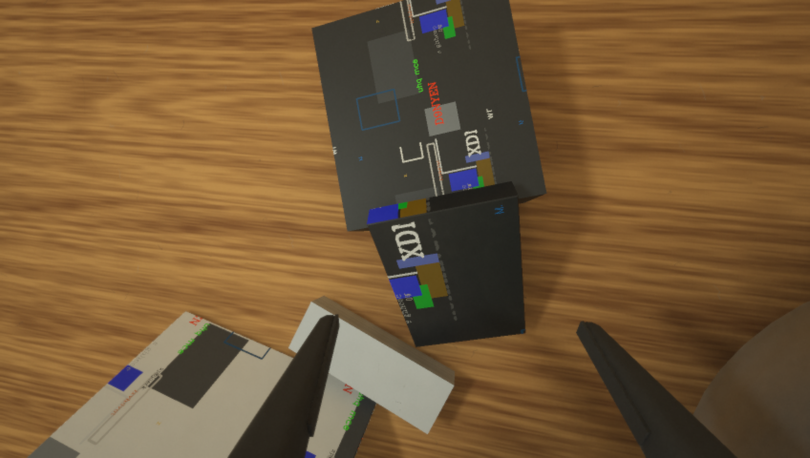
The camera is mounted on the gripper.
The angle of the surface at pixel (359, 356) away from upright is 90°.
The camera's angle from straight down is 10°.
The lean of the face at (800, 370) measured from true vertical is 7°.
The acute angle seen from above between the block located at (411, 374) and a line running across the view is 27°.
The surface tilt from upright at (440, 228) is 52°.
